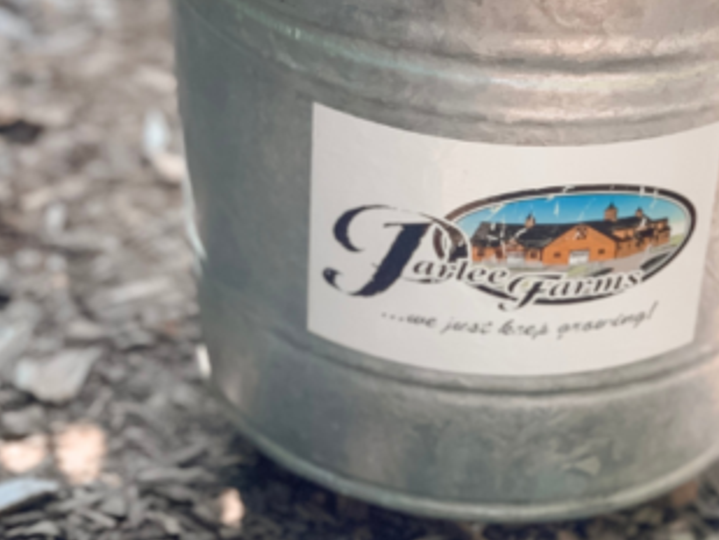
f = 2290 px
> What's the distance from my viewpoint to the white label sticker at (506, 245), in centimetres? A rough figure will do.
The depth is 86 centimetres.
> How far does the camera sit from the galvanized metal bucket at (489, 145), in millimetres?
Depth: 840 millimetres.
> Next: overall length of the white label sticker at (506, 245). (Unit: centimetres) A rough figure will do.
Looks like 15 centimetres.
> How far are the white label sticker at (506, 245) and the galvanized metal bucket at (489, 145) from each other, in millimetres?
Looks like 43 millimetres.
